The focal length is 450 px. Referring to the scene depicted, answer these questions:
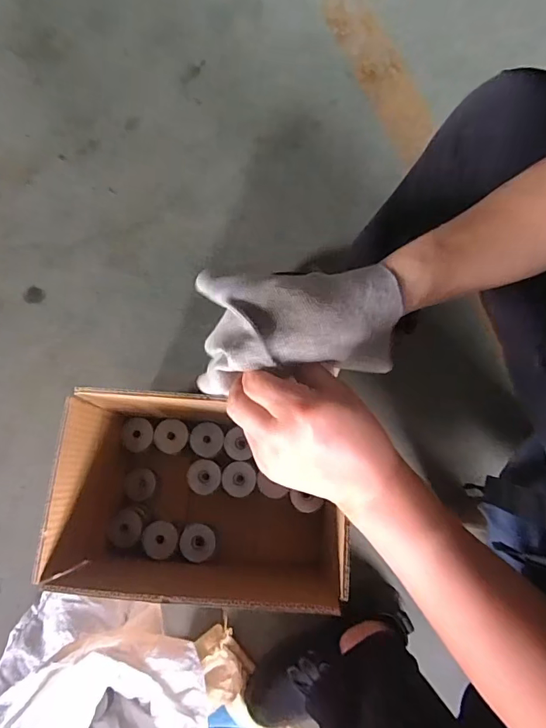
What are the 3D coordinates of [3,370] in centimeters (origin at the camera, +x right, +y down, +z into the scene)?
(-44.8, 1.1, 74.4)

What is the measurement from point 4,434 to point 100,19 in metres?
0.851

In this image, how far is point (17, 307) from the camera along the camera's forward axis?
76.9 cm

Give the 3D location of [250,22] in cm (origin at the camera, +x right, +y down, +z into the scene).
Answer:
(-4.8, -73.0, 95.7)

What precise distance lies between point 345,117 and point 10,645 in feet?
3.363

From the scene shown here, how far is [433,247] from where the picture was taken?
0.955 feet

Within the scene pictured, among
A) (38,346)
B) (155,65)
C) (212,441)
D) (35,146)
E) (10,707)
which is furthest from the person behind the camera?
(155,65)

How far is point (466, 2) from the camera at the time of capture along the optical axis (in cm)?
93.0

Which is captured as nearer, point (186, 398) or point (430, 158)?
point (430, 158)

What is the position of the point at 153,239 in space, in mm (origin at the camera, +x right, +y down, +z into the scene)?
(-212, -221, 796)

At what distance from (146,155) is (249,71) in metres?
0.276

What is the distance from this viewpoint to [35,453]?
712 millimetres

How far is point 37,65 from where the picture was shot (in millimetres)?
899

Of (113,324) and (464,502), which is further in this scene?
(113,324)

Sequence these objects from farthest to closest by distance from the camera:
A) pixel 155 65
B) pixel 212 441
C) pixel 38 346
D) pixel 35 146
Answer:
pixel 155 65 > pixel 35 146 > pixel 38 346 > pixel 212 441

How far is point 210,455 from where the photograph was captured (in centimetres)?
63.8

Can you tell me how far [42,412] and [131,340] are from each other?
0.184m

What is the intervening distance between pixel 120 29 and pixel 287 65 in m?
0.358

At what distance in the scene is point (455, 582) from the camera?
0.251m

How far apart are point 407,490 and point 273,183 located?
0.694 metres

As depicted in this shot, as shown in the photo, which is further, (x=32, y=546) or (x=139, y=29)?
(x=139, y=29)

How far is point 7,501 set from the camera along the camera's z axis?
697mm

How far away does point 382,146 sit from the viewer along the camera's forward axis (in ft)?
2.746
